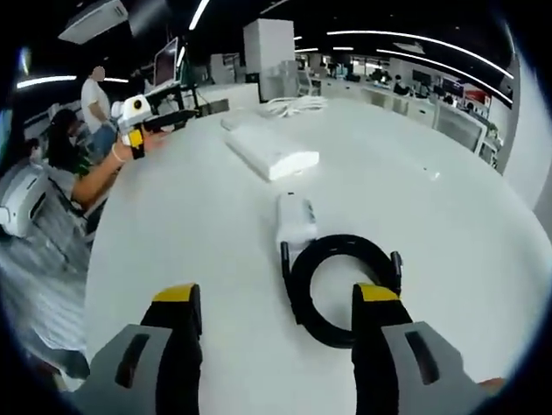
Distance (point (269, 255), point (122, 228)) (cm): 22.3
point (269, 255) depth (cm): 17.3
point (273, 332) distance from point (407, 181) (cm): 29.8
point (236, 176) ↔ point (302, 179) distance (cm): 10.1
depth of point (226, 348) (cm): 10.7
